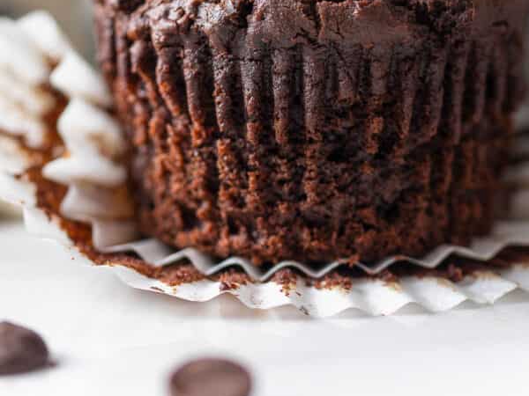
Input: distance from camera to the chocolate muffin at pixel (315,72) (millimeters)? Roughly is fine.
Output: 268 millimeters
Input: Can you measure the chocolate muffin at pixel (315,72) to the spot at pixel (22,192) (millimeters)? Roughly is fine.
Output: 54 millimeters
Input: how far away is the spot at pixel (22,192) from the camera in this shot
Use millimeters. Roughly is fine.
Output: 285 millimeters
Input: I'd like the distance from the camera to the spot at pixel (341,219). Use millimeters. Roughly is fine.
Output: 277 millimeters
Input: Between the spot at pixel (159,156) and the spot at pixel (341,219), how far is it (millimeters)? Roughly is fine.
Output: 32 millimeters
